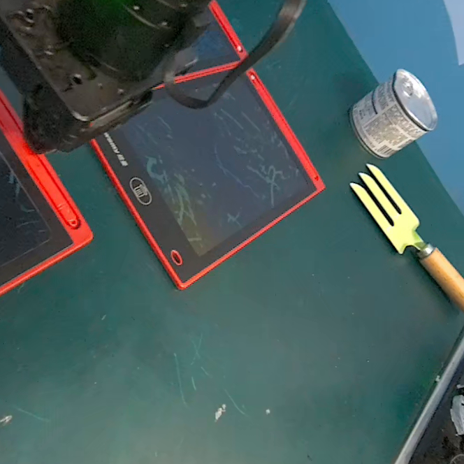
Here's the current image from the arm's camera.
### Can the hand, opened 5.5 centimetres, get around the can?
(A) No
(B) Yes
(A)

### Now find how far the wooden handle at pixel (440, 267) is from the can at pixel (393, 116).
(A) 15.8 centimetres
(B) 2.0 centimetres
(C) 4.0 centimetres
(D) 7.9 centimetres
(A)

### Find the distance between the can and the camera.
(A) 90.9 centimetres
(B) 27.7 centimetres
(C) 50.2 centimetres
(C)

